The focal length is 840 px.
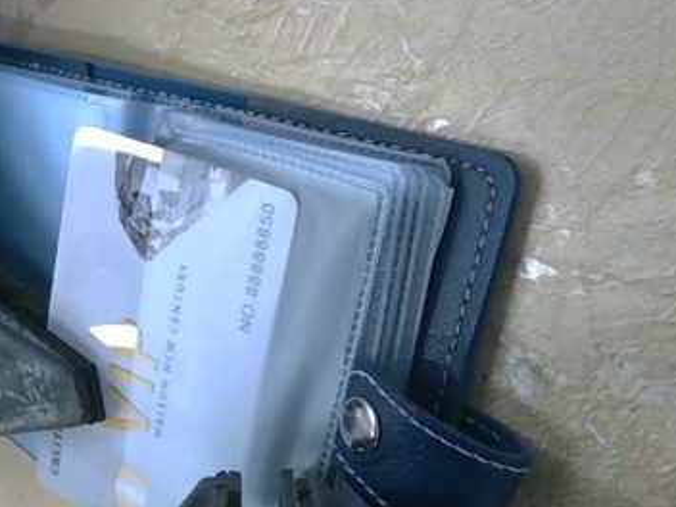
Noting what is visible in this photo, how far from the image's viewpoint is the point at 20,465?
0.229 metres

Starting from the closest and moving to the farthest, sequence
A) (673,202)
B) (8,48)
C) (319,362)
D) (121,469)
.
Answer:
(673,202)
(319,362)
(121,469)
(8,48)

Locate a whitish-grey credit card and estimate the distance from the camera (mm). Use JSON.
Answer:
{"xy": [185, 313], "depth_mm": 159}

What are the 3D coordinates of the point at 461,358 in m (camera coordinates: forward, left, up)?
(0.142, -0.021, -0.018)

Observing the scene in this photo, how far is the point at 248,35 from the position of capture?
6.73 inches

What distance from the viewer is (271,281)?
0.487 ft

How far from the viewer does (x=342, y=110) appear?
159 millimetres

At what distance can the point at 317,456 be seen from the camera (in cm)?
14.9

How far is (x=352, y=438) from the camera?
14.2cm

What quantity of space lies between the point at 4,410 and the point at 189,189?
0.216ft

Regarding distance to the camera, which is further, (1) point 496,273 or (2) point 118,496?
(2) point 118,496

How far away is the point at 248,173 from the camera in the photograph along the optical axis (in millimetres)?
148

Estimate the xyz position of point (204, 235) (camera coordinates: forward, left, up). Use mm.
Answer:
(154, 25, 3)

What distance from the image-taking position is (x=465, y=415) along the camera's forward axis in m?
0.143

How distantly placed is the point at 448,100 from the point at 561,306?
0.040 meters

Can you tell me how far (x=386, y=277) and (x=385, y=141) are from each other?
0.088 feet

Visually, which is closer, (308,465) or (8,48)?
(308,465)

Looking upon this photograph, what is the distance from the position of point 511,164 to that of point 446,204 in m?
0.012
